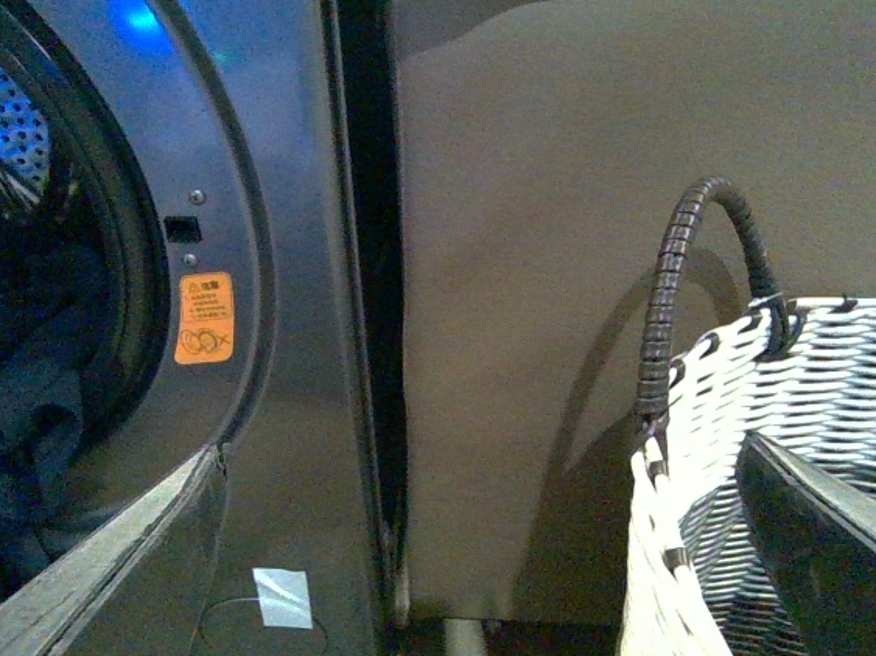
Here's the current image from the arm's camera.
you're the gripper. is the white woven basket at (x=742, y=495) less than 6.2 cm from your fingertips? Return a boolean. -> True
